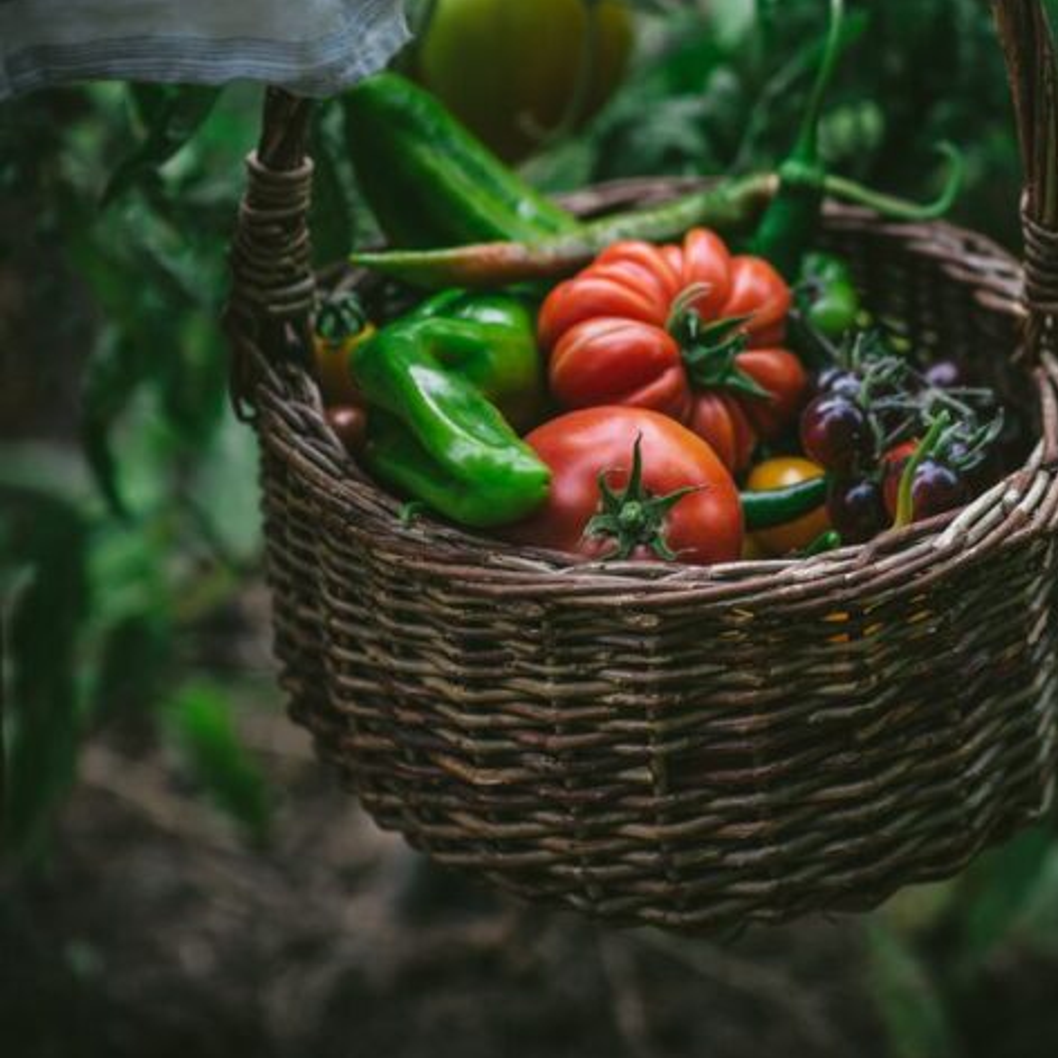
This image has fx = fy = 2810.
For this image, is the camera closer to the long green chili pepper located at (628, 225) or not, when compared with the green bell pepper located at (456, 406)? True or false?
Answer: False
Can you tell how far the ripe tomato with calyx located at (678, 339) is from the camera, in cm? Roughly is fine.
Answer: About 87 centimetres.
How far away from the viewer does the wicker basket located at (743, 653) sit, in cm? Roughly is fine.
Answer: Around 74 centimetres.
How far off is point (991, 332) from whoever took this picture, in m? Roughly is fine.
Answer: About 0.93 metres.
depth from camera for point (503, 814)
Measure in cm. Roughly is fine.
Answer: It's about 77 centimetres away.
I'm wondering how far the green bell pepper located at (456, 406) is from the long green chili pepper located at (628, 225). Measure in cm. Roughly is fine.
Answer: About 15 centimetres.
